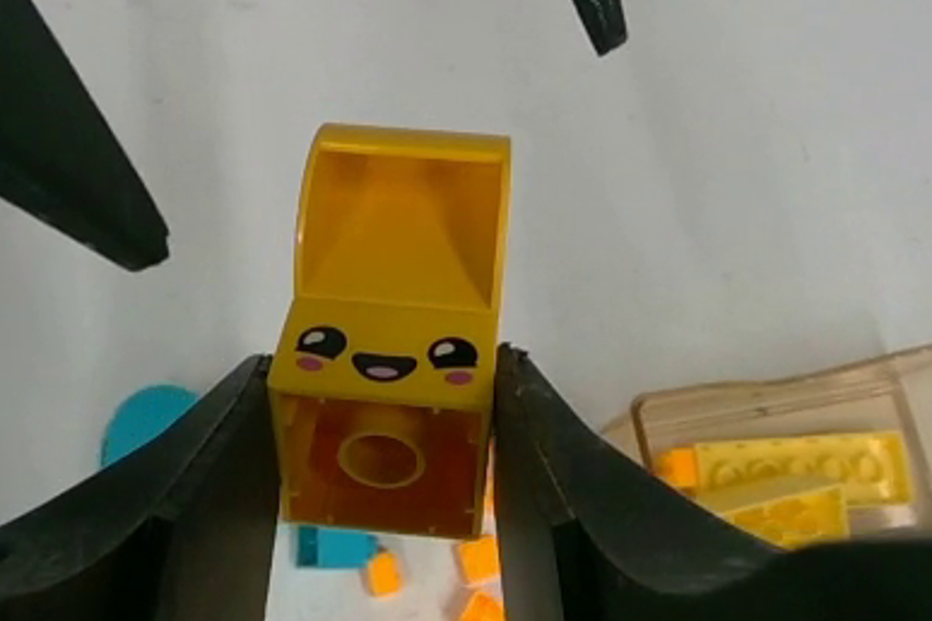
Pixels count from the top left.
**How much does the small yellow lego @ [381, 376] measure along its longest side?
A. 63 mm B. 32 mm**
A

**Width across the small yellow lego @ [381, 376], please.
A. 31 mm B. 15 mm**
A

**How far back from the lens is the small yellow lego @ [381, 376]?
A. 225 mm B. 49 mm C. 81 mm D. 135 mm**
D

